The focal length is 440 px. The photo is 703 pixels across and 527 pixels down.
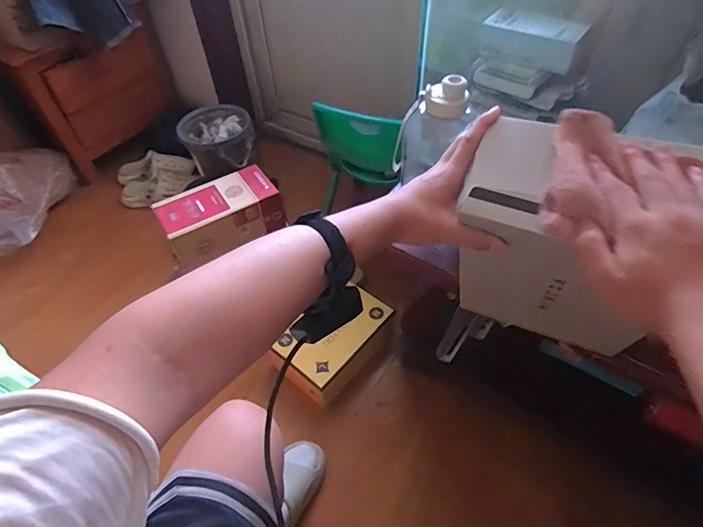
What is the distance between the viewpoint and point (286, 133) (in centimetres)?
182.2

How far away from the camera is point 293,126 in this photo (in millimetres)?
1791

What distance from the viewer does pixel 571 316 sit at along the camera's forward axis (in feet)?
2.05

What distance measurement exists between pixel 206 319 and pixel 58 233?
1.52 metres

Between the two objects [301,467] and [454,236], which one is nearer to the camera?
[454,236]

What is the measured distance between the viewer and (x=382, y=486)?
39.47 inches

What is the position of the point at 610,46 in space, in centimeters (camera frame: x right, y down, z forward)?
(46.9, -39.3, 80.3)

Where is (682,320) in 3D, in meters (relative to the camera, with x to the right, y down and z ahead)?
(0.220, 0.038, 0.295)

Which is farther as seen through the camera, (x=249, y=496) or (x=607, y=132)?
(x=249, y=496)

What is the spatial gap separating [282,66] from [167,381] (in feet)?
5.09

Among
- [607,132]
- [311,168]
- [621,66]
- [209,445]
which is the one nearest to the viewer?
[607,132]

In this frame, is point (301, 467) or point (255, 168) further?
point (255, 168)

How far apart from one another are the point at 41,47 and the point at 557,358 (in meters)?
1.67

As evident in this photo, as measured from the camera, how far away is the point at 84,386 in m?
0.23

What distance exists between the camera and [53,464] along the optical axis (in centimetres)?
20.1

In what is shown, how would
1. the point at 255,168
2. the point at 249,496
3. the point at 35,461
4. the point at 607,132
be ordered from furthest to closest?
the point at 255,168
the point at 249,496
the point at 607,132
the point at 35,461

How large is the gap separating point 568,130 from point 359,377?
868mm

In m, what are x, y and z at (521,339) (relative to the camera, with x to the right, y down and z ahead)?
(0.400, 0.178, 1.044)

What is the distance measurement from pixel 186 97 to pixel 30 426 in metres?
1.85

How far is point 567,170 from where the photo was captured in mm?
381

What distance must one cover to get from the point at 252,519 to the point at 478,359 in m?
0.74

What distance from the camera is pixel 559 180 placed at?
381mm

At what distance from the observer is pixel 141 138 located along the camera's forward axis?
1.74 meters
